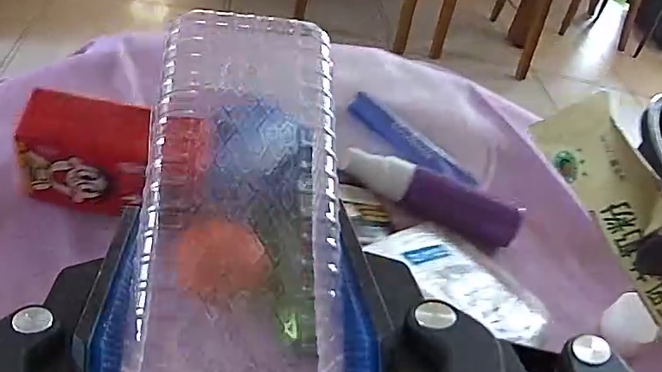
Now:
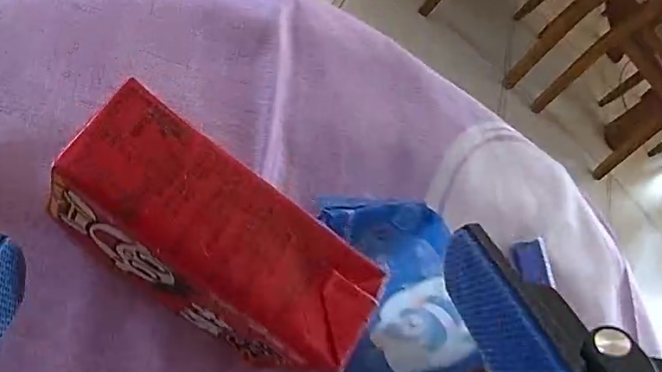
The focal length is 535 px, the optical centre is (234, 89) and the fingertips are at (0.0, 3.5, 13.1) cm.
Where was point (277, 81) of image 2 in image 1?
[132, 82]
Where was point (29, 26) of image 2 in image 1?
out of view
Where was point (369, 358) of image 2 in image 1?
[244, 175]
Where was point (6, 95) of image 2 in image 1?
out of view
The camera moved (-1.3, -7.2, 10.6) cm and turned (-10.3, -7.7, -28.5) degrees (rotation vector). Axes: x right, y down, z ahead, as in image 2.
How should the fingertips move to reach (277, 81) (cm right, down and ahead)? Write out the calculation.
Match in image 1: (132, 82)
Lens distortion: small
Without the rotation = (132, 82) rotated by (10.3, 7.7, 28.5) degrees = (240, -42)
Disparity in y = -42 - 81 = -123 px
Pixels from centre = -42 - 89 = -131 px
Depth = (focal length * move down - pixels from centre * move ahead) / disparity = (535 * (-7.2) - (-131) * 10.6) / (-123) = (-3852 - (-1388.6)) / (-123) = -2463.4 / (-123) = 20.0 cm
Right of the camera = (x - centre x) * depth / focal length = (277 - 234) * 20.0 / 535 = 1.6 cm
Down from the camera = (y - centre y) * depth / focal length = (81 - 89) * 20.0 / 535 = -0.3 cm
From the fingertips = (right, down, depth) - fingertips = (1.6, -0.3, 20.0) - (0.0, 3.5, 13.1) = (1.6, -3.8, 6.9) cm
Between the fingers? no
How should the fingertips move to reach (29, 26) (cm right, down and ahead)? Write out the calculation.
Match in image 1: out of view, so can't triangulate
Depth ≈ 16.8 cm
Right of the camera ≈ -6.8 cm
Down from the camera ≈ -2.1 cm
From the fingertips = (right, down, depth) - fingertips = (-6.8, -2.1, 16.8) - (0.0, 3.5, 13.1) = (-6.8, -5.6, 3.7) cm
Between the fingers? no
